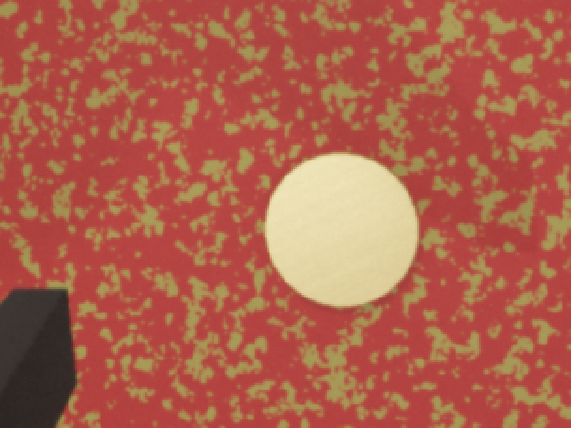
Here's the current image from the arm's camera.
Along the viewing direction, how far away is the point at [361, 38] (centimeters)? 14.1
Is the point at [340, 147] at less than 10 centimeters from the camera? No.
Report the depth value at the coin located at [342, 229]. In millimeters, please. 143
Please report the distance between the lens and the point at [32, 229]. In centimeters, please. 15.5
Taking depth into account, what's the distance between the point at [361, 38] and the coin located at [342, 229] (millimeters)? 29
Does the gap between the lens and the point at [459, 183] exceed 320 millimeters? No.
